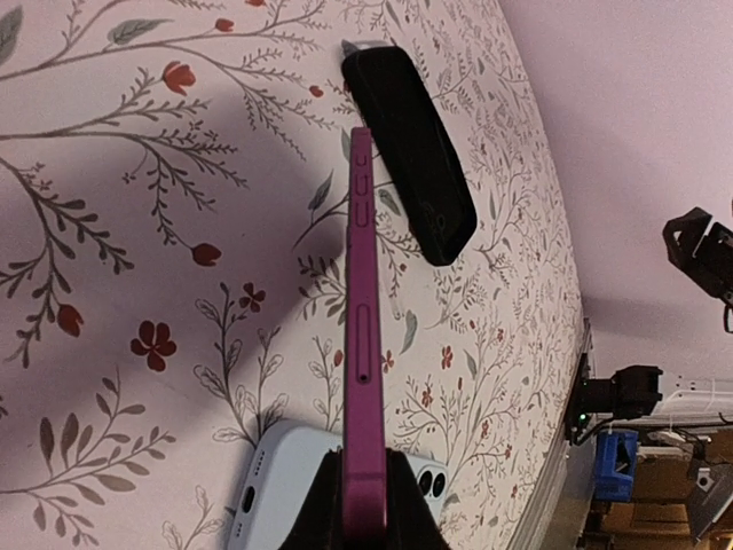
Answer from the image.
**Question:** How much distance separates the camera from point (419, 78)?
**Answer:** About 25.8cm.

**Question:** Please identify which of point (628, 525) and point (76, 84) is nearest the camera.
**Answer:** Point (76, 84).

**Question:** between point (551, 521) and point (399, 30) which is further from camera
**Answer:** Point (551, 521).

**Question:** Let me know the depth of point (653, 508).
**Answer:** About 305.5cm.

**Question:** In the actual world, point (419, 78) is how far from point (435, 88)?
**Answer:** About 5.1cm.

